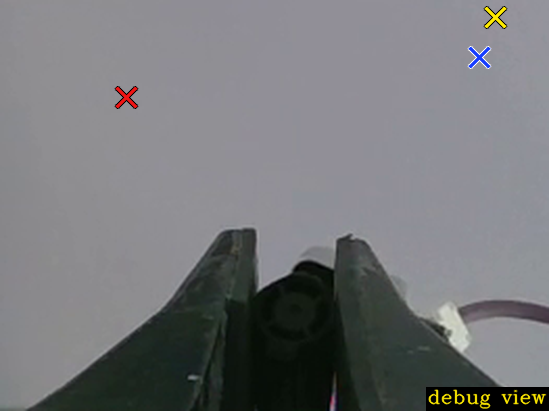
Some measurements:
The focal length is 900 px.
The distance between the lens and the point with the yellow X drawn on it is 0.931 m.
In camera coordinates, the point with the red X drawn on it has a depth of 0.899 m.
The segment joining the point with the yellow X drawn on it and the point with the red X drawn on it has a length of 0.391 m.
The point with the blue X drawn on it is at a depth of 0.925 m.
